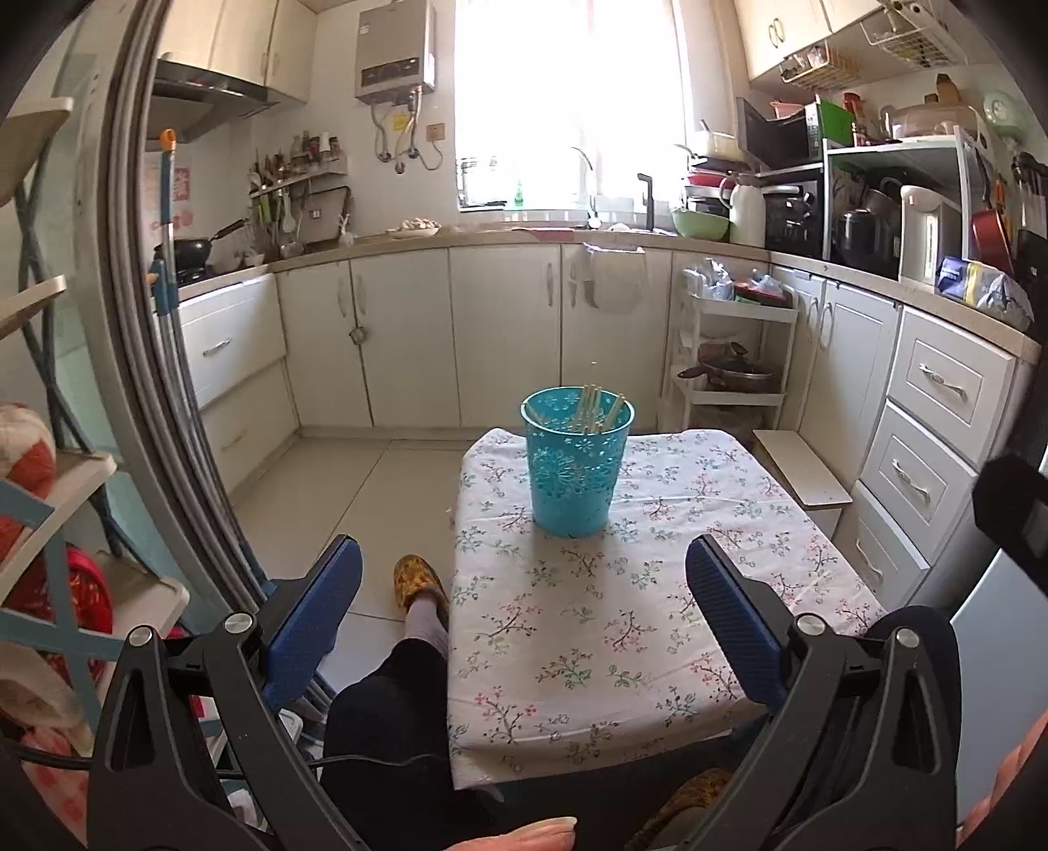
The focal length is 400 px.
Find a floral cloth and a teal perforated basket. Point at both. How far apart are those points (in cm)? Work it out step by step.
Floral cloth: pixel (628, 628), depth ≈ 36.5 cm
Teal perforated basket: pixel (577, 477), depth ≈ 44.5 cm
Offset in the image plane ≈ 15.7 cm
Depth offset = 44.5 - 36.5 = 8.0 cm
Straight-line distance = √(offset in the image plane² + depth offset²) = √(15.7² + 8.0²) = 17.6 cm
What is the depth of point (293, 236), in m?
1.531
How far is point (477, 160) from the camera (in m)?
1.559
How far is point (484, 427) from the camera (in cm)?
153.7
